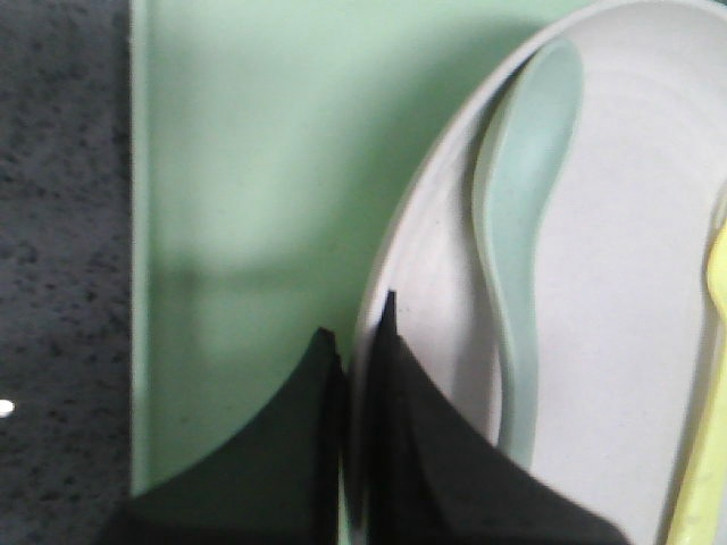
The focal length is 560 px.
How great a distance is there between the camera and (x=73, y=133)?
128mm

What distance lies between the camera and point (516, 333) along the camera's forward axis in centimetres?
16.4

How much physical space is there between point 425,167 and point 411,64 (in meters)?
0.060

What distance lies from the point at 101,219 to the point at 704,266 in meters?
0.207

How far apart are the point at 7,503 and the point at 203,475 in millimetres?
78

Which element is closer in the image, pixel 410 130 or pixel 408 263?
pixel 408 263

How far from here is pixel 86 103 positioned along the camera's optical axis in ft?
0.426

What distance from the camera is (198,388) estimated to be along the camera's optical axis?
0.136 meters

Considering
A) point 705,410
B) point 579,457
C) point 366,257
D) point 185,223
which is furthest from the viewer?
point 705,410

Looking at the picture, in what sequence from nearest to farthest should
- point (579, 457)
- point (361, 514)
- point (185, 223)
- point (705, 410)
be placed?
point (361, 514)
point (185, 223)
point (579, 457)
point (705, 410)

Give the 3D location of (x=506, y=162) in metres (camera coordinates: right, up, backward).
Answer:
(0.038, 0.023, -0.151)

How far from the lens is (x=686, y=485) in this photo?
0.219 m

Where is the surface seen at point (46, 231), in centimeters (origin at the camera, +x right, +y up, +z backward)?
(-7.0, 0.4, -12.4)

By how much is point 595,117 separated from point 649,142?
0.027 m

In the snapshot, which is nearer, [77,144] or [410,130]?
[77,144]

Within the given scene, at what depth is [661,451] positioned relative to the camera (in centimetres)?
21.1

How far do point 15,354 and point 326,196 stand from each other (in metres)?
0.084

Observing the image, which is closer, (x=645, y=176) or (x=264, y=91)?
(x=264, y=91)

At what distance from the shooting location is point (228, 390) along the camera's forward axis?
0.141 meters

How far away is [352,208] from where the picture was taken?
0.536 feet

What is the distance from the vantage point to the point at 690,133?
19.8 cm

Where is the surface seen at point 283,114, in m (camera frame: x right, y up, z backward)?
(-0.022, 0.037, -0.154)

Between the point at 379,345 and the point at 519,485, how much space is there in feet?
0.162
